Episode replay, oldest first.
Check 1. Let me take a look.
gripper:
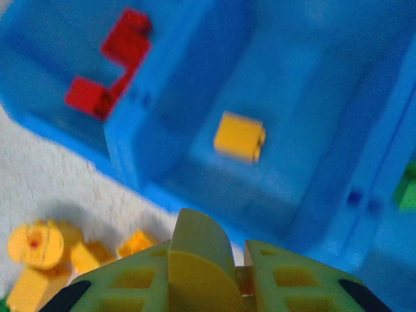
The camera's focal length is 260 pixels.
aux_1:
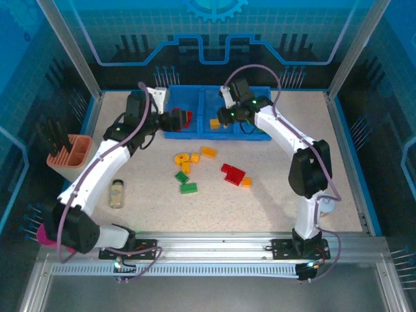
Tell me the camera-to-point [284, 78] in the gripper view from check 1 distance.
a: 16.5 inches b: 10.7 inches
b
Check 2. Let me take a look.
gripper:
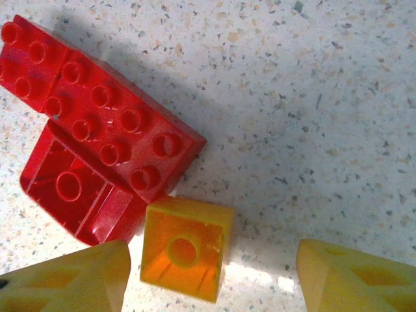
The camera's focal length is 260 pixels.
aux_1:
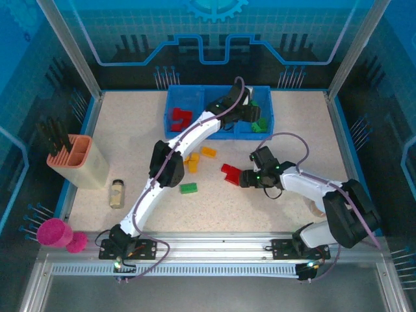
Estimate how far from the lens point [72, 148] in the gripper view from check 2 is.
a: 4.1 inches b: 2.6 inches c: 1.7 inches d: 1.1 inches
a
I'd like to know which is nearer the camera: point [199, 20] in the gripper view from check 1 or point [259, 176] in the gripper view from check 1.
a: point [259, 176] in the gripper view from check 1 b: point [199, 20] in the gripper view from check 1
b
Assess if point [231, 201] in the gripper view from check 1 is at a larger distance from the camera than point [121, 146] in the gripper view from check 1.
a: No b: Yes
b
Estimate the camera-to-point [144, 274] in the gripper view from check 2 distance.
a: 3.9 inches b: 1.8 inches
a
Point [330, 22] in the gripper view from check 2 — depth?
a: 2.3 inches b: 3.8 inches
b
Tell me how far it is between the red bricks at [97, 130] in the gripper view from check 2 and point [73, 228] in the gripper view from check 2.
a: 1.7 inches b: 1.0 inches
a
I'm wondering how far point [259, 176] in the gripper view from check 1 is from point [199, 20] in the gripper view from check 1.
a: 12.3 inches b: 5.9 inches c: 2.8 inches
b
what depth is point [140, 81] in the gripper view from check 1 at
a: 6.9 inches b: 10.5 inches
a
